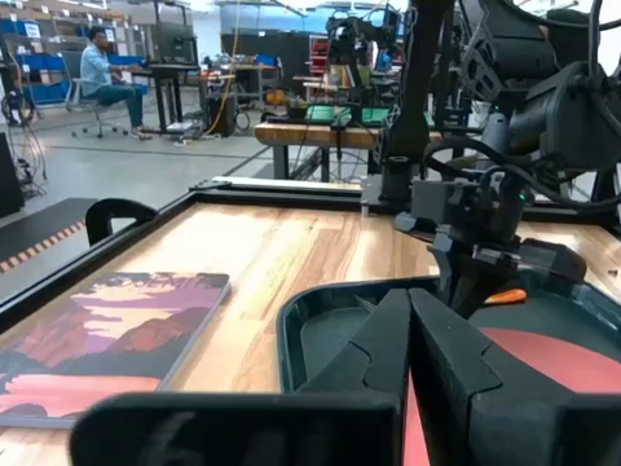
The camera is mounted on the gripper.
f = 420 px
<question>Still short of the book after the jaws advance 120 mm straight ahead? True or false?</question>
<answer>True</answer>
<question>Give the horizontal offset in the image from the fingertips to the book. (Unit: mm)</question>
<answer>Left: 249 mm</answer>
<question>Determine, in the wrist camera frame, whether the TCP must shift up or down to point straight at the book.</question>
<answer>Down</answer>
